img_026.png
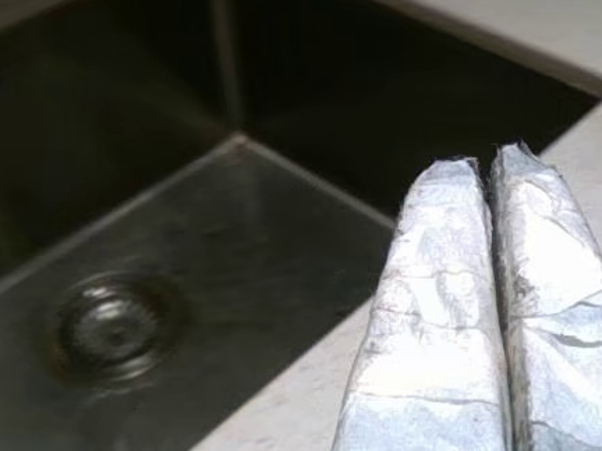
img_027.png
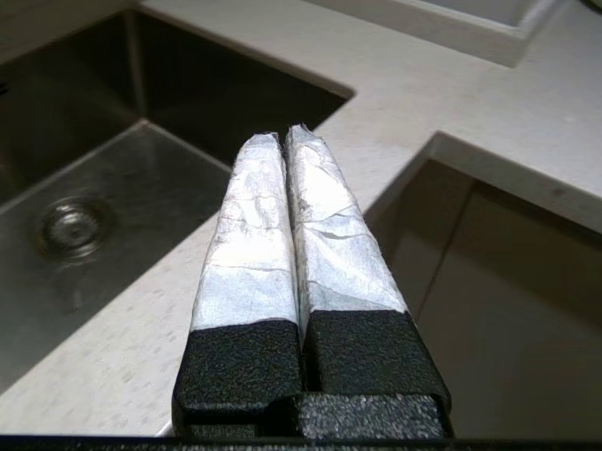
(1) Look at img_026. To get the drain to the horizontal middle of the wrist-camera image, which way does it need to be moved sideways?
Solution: right
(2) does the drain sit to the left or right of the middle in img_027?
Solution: left
